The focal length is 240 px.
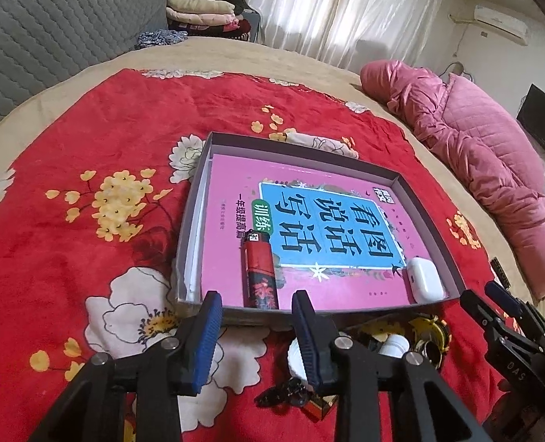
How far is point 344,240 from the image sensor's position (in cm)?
24.8

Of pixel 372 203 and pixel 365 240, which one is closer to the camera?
pixel 365 240

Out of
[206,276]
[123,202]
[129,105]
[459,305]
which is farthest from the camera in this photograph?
[129,105]

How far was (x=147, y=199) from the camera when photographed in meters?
0.22

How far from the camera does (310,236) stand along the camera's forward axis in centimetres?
23.8

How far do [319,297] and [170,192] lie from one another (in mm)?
177

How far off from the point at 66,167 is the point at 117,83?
1.093 feet

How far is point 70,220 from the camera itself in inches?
6.76

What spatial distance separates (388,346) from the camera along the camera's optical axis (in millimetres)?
167

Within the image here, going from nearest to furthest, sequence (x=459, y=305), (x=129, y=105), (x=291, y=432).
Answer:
1. (x=291, y=432)
2. (x=459, y=305)
3. (x=129, y=105)

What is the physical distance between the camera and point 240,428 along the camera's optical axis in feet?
0.37

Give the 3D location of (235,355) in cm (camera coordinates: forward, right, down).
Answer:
(15.0, -2.6, 9.5)

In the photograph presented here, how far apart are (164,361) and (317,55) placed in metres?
2.97

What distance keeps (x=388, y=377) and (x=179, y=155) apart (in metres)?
0.29

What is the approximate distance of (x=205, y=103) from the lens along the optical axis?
15.65 inches

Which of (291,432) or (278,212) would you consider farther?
(278,212)

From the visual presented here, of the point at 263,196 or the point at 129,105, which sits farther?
the point at 129,105

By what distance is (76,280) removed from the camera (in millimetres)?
135

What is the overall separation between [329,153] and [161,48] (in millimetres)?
988

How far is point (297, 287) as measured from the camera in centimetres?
19.5

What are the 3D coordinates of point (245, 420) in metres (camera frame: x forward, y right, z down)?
(0.118, -0.016, 0.131)

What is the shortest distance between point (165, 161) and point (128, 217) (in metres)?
0.09

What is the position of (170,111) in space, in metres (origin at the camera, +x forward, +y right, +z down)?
(0.349, -0.169, -0.188)
